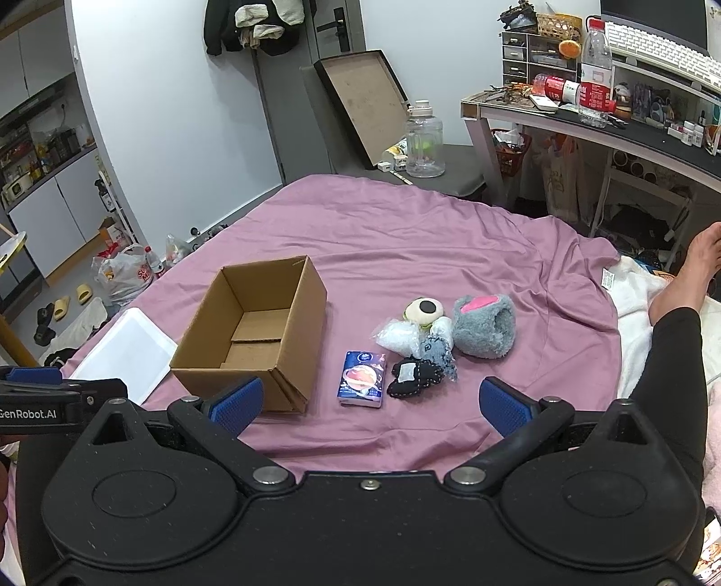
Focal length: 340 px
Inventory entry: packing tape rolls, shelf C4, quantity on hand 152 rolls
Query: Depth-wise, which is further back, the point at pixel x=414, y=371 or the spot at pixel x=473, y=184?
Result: The spot at pixel x=473, y=184 lies farther out.
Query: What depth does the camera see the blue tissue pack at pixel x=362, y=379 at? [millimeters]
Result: Roughly 389 millimetres from the viewpoint.
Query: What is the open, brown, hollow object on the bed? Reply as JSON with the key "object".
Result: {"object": "cardboard box"}
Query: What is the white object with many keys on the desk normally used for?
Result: It is used for typing on a computer.
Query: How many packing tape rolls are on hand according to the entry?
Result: 152 rolls
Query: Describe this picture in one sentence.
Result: A black gripper is held over a bed with a purplish-pink sheet, where an open cardboard box, a small blue pack and some soft toys lie, with a cluttered desk in the background.
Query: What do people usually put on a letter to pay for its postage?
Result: A stamp
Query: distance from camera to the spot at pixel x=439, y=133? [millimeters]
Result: Roughly 830 millimetres.
